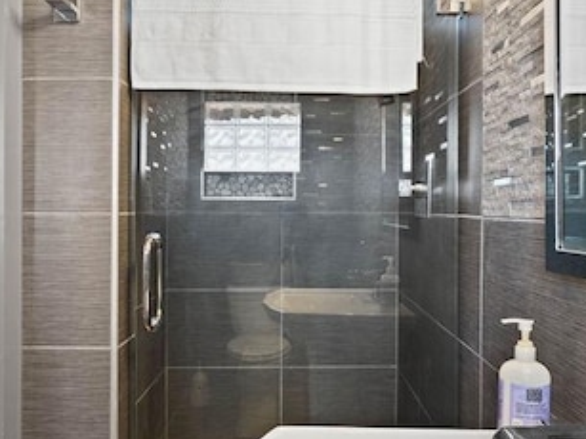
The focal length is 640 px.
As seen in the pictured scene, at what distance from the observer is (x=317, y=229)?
1683 mm

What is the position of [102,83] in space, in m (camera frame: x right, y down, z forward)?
(-0.41, -0.29, 1.46)

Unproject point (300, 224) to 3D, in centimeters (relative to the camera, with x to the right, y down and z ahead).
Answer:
(2, 1, 168)

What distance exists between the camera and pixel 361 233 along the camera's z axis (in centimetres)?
168

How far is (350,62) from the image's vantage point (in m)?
1.53

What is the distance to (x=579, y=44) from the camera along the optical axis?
0.85m

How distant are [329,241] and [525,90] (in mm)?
729

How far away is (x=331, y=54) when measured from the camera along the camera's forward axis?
5.00 feet

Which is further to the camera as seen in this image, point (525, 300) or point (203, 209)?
point (203, 209)

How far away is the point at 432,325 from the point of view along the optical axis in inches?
62.9

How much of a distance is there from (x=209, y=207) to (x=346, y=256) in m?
0.38

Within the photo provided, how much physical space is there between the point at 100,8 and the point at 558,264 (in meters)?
1.11

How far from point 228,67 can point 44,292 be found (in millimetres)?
650

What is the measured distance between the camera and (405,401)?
5.43 ft

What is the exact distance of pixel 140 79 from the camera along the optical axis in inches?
60.5

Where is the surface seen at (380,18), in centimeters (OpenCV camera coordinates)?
(21, -47, 152)

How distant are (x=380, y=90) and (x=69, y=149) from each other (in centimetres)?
72

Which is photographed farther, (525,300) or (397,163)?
(397,163)

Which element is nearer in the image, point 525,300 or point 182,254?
point 525,300

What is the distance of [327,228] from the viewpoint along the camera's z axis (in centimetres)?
168

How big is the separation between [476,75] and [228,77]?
0.57 metres
